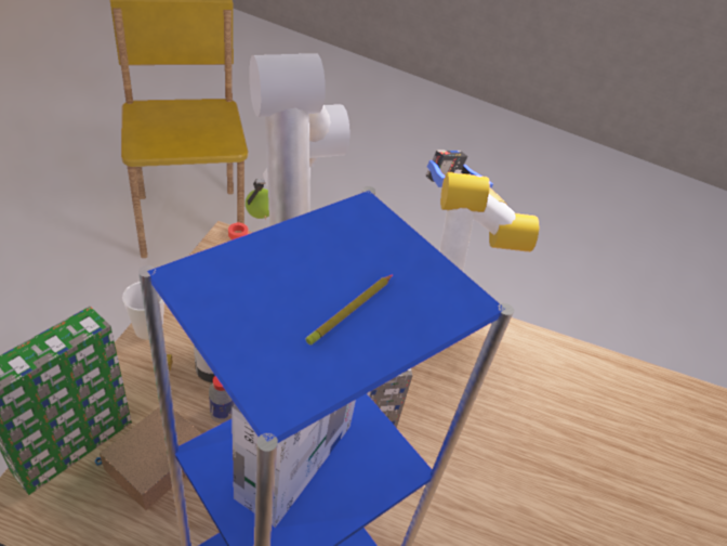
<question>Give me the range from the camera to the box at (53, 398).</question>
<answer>Approximately 977 mm</answer>
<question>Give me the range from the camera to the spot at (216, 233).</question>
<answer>Approximately 1606 mm</answer>
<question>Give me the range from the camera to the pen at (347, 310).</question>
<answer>Approximately 573 mm</answer>
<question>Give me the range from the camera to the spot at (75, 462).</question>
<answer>Approximately 1109 mm</answer>
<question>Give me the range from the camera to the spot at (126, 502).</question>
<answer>Approximately 1074 mm</answer>
